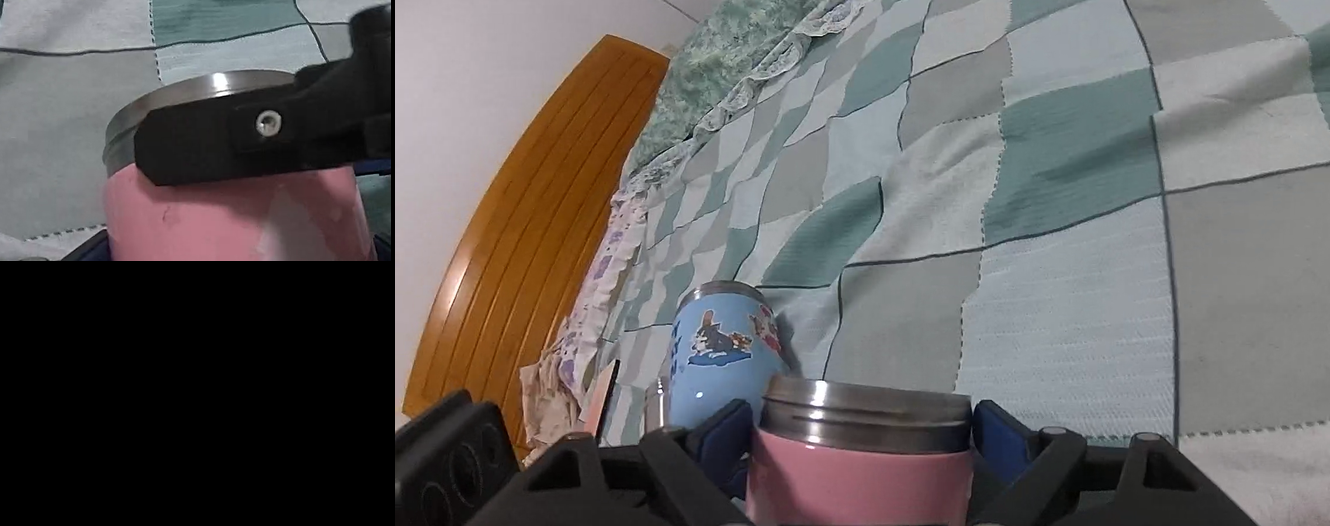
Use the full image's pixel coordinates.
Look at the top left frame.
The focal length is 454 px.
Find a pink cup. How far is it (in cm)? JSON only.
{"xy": [230, 254], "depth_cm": 9.9}
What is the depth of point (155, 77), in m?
0.229
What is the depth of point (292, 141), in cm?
7.6
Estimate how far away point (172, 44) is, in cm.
24.5
